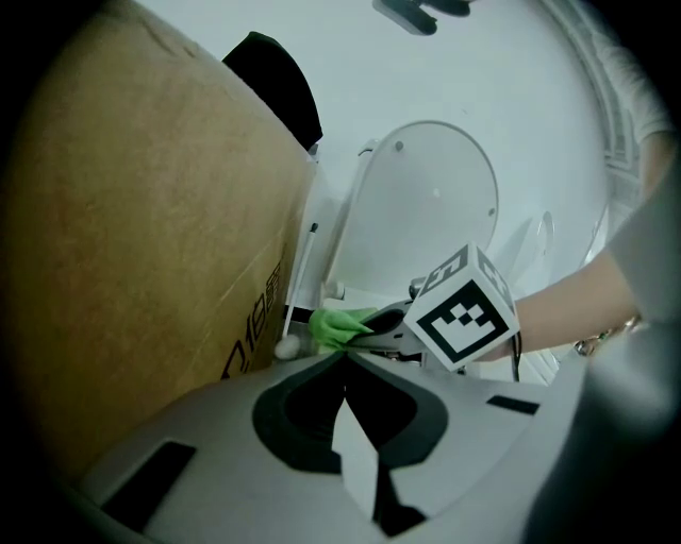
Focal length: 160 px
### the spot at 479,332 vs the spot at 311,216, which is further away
the spot at 311,216

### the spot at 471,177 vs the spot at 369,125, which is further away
the spot at 369,125

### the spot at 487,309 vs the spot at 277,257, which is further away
the spot at 277,257

